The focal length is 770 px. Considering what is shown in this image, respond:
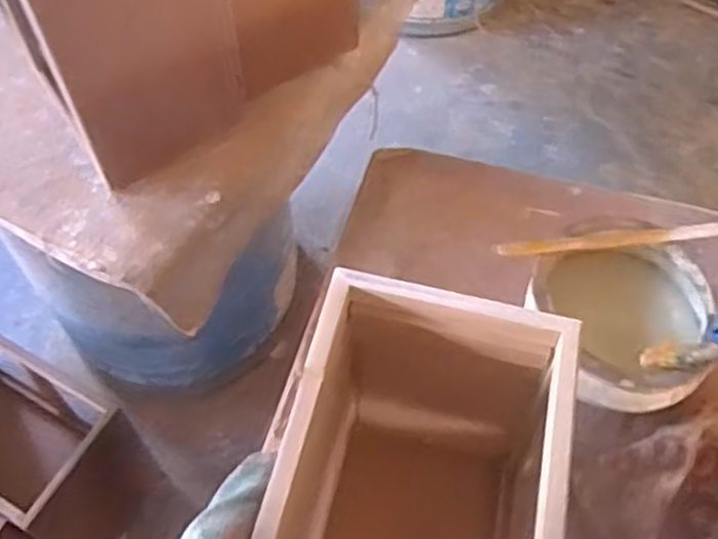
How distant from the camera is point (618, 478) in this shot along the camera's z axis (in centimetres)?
53.1

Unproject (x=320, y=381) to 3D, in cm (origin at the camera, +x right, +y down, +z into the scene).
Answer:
(-1.8, 5.0, 36.9)

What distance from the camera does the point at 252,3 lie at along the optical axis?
0.543 metres

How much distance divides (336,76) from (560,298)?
11.44 inches

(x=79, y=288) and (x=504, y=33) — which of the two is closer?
(x=79, y=288)

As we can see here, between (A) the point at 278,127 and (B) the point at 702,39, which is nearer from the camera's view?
(A) the point at 278,127

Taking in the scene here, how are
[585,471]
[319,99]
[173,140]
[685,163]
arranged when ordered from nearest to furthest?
[585,471]
[173,140]
[319,99]
[685,163]

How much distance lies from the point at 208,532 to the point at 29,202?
0.396m

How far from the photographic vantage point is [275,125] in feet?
2.150

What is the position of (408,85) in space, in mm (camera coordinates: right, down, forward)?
(86, -324, 1311)

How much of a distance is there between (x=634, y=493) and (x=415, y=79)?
3.086 feet

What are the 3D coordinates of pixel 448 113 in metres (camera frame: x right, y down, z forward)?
(0.152, -0.268, 1.282)

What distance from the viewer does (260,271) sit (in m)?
0.943

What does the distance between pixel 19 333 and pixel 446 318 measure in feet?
3.161

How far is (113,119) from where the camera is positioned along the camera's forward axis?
1.889 ft

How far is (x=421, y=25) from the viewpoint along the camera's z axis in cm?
134.7

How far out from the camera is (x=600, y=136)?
1245 mm

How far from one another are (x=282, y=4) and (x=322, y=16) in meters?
0.055

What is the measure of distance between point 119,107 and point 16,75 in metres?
0.184

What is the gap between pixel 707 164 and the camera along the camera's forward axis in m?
1.175

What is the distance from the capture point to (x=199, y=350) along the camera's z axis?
3.170ft

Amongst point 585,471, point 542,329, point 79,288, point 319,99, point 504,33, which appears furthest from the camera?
point 504,33

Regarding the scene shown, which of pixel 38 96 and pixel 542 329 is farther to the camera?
pixel 38 96
